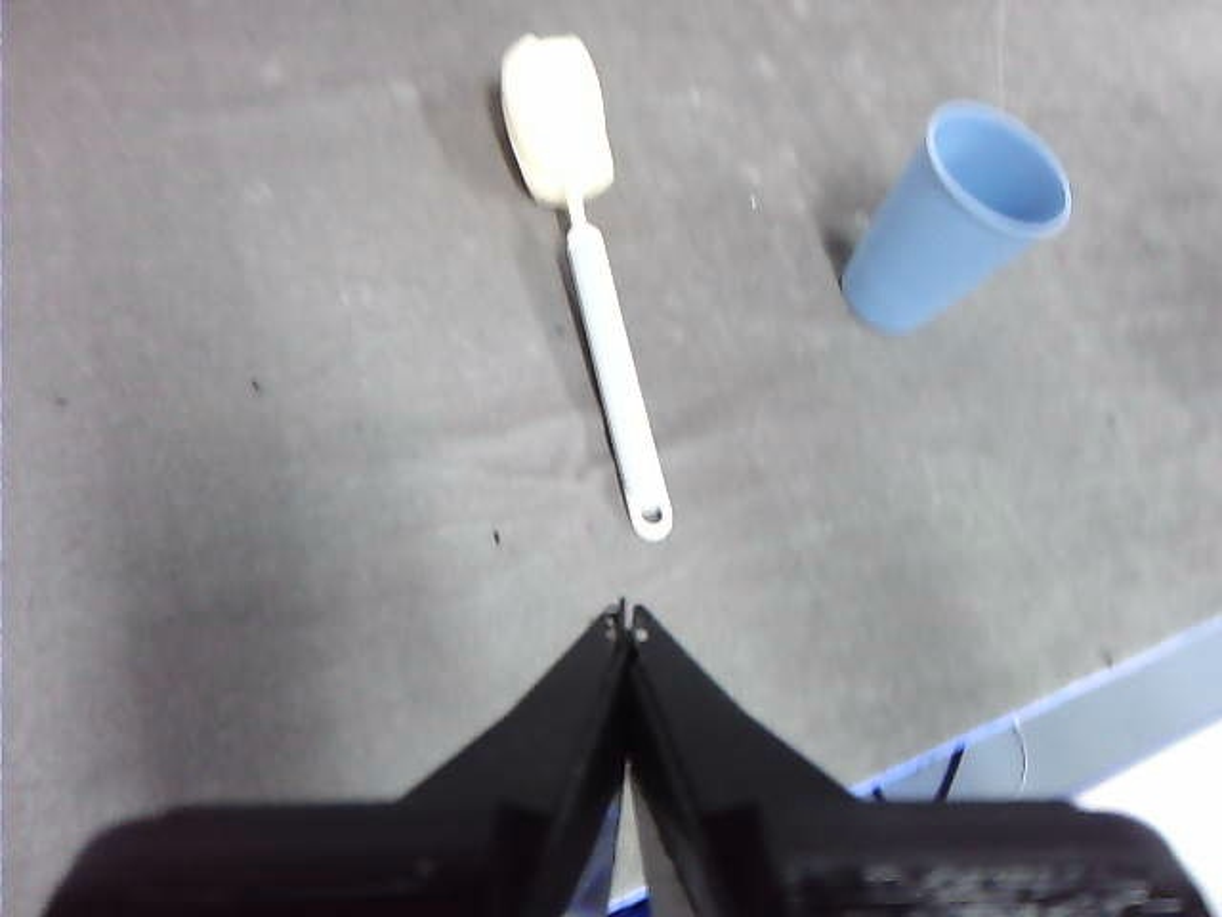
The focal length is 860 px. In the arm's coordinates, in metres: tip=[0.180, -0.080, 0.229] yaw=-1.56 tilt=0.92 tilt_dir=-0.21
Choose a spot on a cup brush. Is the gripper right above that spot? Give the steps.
Cup brush: pixel (594, 306)
Going straight down, the gripper lands at: (457, 831)
Offset right in the picture: about 0.042 m
Offset up in the picture: about 0.241 m
Picture right, in the arm's axes = (cos(yaw), sin(yaw)) = (cos(-1.56), sin(-1.56)) = (0.011, -1.000)
Picture up, in the arm's axes = (-sin(yaw), cos(yaw)) = (1.000, 0.011)
Move = offset right * picture right + offset up * picture up = 0.042 * (0.011, -1.000) + 0.241 * (1.000, 0.011) = (0.241, -0.039) m
Goal = tip + move = (0.180, -0.080) + (0.241, -0.039) = (0.421, -0.119) m
Length of the move = sqrt(0.241^2 + (-0.039)^2) = 0.244 m
Lined up (within 0.02 m)? 0.244 >= 0.02, so no
